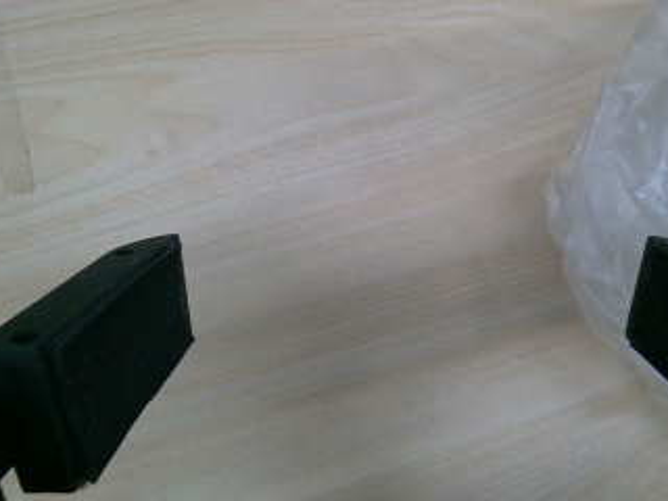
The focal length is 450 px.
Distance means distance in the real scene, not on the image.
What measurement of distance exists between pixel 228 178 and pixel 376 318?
7.1cm

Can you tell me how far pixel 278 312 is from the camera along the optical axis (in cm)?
15.4

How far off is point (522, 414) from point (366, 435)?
5.4 cm

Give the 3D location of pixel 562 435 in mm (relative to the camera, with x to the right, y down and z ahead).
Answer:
(78, 63, 146)

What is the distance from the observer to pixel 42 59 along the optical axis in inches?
6.74

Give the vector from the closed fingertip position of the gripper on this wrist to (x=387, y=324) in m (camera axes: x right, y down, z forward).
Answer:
(-0.002, 0.018, 0.042)

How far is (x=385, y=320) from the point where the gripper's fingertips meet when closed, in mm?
45

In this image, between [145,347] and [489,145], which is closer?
[145,347]

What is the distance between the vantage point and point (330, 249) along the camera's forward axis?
15.9 centimetres

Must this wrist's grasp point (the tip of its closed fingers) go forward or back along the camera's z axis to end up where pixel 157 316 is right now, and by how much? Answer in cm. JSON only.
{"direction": "back", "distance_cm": 2.9}

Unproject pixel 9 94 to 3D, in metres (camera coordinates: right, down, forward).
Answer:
(-0.112, -0.054, 0.168)

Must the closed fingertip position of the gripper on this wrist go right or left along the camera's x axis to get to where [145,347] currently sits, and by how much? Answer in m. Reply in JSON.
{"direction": "left", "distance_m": 0.052}

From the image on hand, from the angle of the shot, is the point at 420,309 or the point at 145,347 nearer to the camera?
the point at 145,347

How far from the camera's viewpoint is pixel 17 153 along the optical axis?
164 mm

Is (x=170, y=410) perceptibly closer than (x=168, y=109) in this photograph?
Yes

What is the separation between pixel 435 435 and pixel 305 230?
0.267ft

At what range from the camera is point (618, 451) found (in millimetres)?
145

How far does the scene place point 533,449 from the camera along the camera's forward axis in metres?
0.146

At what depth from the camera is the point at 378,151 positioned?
0.546ft

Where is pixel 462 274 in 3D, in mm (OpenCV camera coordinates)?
(46, 9, 157)

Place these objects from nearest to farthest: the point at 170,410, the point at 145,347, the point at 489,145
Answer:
the point at 145,347 < the point at 170,410 < the point at 489,145

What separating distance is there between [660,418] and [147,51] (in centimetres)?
22.7

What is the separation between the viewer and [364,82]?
172 millimetres

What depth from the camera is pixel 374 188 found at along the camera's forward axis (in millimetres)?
163

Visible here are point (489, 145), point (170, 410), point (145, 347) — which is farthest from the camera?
point (489, 145)

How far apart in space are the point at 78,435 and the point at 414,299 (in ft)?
0.362

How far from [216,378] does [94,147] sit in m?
0.091
